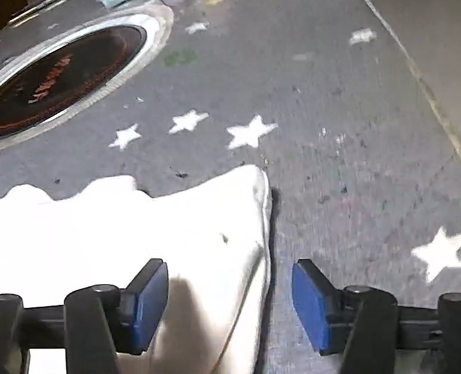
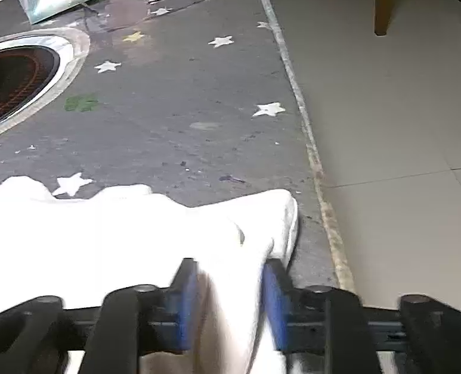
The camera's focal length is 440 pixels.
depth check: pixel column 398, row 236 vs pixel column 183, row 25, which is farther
pixel column 398, row 236

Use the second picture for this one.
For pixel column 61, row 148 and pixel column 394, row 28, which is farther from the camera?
pixel column 394, row 28

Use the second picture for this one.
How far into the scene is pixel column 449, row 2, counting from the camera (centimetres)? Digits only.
227.0

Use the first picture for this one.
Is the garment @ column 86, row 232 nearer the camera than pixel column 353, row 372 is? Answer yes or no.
No.

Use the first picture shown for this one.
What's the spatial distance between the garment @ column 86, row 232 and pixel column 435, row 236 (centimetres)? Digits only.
14.9

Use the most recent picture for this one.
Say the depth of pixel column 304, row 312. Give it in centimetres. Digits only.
9.6

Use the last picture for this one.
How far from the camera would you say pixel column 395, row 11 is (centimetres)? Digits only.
219.4

